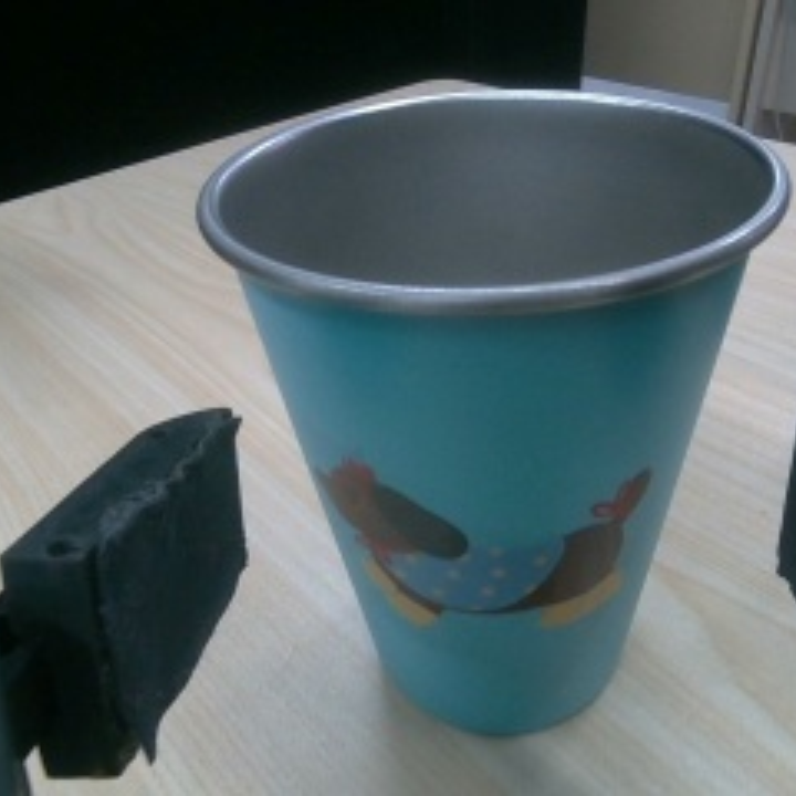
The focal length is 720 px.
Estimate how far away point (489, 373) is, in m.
0.089
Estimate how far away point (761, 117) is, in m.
1.504
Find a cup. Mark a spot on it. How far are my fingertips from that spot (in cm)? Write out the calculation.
Where the fingertips would meet: pixel (503, 439), depth ~ 11.2 cm
Cup: pixel (492, 449), depth ~ 9.7 cm
Forward = object depth - fingertip depth = 9.7 - 11.2 = -1.5 cm
Right of the fingertips ~ -0.3 cm
Down from the fingertips ~ 0.0 cm
Distance = sqrt(forward**2 + right**2 + down**2) = sqrt((-1.5)**2 + (-0.3)**2 + 0.0**2) = 1.5 cm
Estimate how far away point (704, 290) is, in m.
0.091
